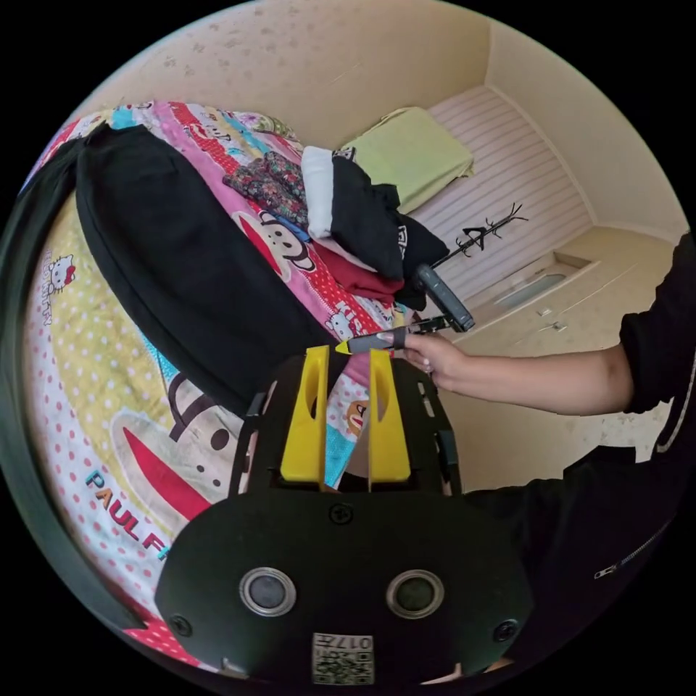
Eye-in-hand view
the surface at column 385, row 207 vs the surface at column 206, row 470, which is further away
the surface at column 385, row 207
Along the viewing direction, how far away is the surface at column 230, row 277, in inches?
13.4 in
What is the Euclidean distance between the surface at column 385, row 207 and the surface at column 212, row 241, in inches?
20.5 in
how much behind the surface at column 212, row 241 is the surface at column 295, row 194
Answer in inches.
7.3 in
Find the depth of the surface at column 309, row 293. Answer in inches.
20.1 in
Along the viewing direction, how far away is the surface at column 275, row 208, in inches?
20.0 in
So how far is the surface at column 206, row 470 from the surface at column 275, row 208, in inches?
26.8 in
